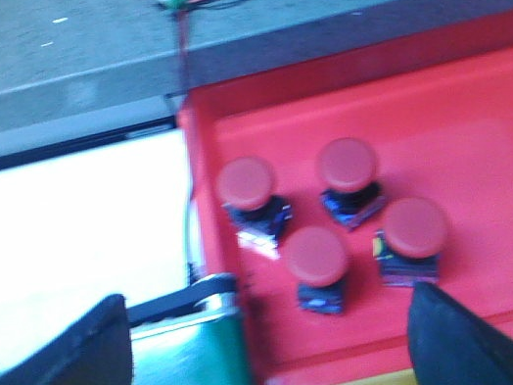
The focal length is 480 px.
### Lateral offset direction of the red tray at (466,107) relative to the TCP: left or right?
right

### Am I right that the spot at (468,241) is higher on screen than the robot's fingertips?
yes

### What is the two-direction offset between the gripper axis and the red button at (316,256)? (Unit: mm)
26 right, 60 down

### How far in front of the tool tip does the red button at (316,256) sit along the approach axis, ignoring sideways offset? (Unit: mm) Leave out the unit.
149

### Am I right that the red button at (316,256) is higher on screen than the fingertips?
yes

